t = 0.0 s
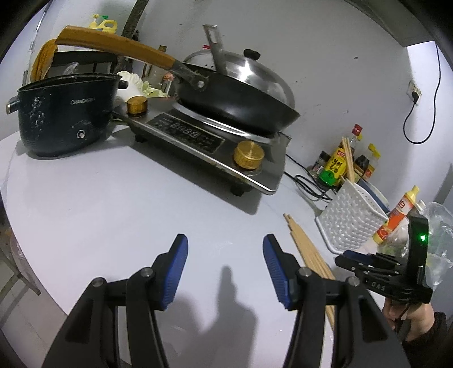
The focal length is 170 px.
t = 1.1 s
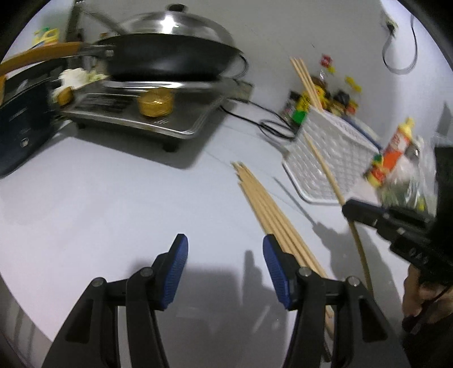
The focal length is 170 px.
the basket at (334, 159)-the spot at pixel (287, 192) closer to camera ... The basket at (334, 159).
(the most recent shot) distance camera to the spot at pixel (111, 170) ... 19.4 cm.
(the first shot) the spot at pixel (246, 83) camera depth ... 25.4 cm.
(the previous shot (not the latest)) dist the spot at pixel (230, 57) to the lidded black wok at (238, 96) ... 9.9 cm.
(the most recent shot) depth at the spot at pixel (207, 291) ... 12.7 cm.
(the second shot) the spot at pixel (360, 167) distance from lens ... 19.3 cm.
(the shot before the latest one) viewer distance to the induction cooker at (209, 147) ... 24.7 cm.
